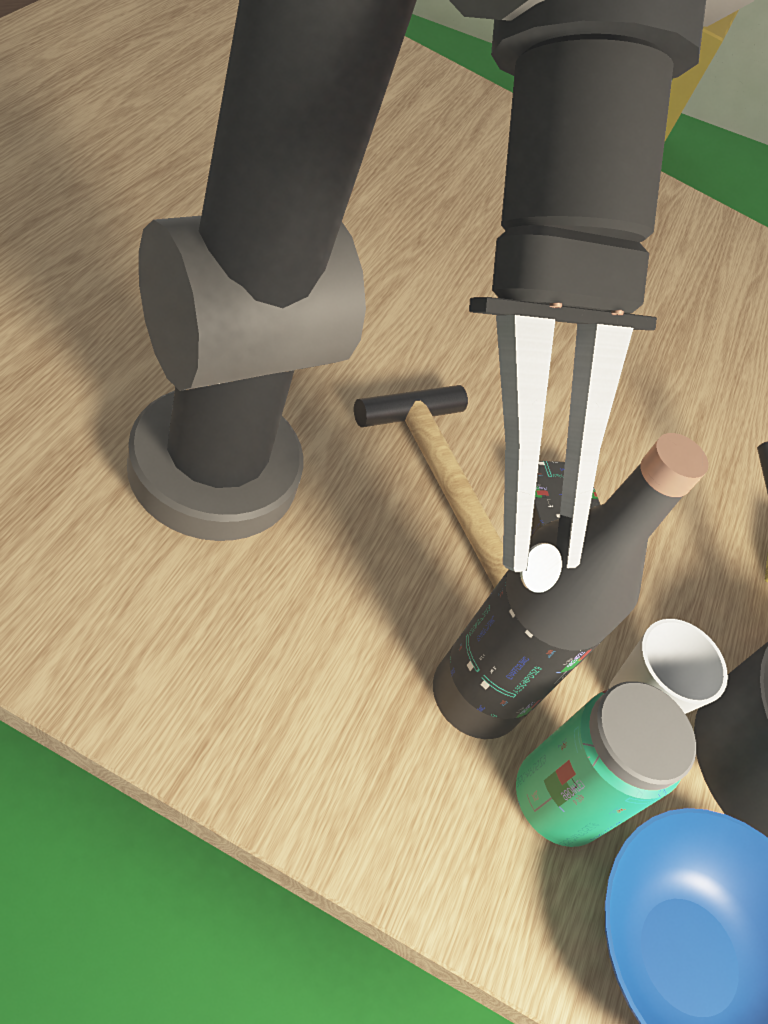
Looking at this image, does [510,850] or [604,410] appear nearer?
[604,410]

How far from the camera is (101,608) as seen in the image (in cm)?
65.4

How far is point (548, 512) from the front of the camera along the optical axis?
79.4cm

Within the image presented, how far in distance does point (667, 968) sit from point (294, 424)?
519 millimetres

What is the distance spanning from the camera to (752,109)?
284.6 cm

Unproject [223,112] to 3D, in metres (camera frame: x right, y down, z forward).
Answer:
(-0.085, -0.212, 0.473)

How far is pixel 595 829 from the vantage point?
0.609 metres

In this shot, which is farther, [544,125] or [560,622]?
[560,622]

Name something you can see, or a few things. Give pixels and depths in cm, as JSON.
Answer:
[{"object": "jar", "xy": [606, 764], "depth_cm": 55.5}, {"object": "hammer", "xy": [440, 460], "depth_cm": 80.2}]

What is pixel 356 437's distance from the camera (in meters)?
0.821

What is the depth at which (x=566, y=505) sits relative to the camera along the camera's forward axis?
1.316ft

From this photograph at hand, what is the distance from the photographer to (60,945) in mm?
1070

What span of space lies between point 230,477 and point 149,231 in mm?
201

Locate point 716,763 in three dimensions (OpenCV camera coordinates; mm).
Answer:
(260, 197, 698)

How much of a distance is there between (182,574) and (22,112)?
0.597 meters

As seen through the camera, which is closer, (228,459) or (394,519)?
(228,459)

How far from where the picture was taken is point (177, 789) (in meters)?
0.594

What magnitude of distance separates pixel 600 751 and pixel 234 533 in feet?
1.060
